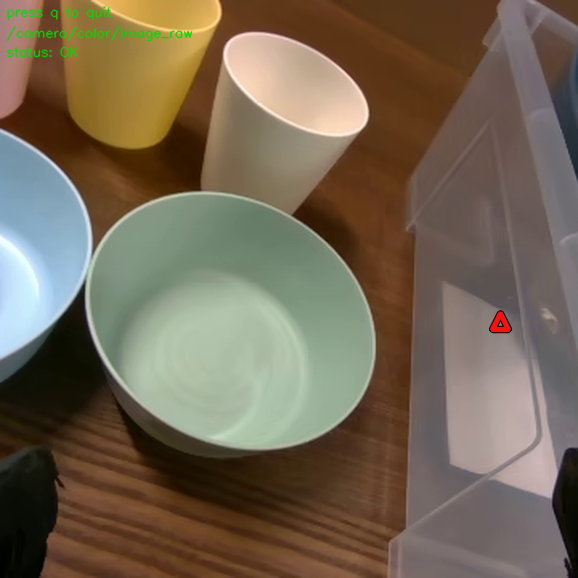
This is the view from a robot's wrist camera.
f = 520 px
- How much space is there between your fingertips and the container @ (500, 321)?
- 5.5 in
